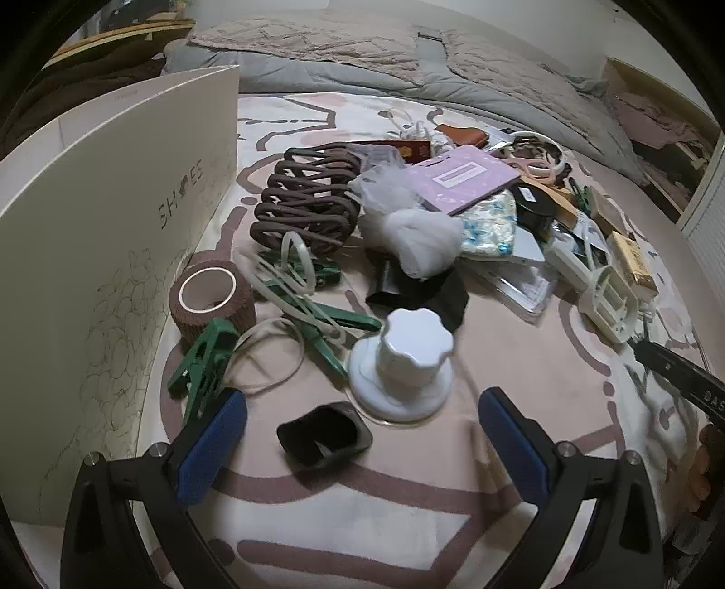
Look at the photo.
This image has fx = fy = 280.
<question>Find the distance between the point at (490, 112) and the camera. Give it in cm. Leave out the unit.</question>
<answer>63.2</answer>
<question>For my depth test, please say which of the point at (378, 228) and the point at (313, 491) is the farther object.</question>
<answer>point at (378, 228)</answer>
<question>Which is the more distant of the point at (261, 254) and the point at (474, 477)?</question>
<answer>point at (261, 254)</answer>
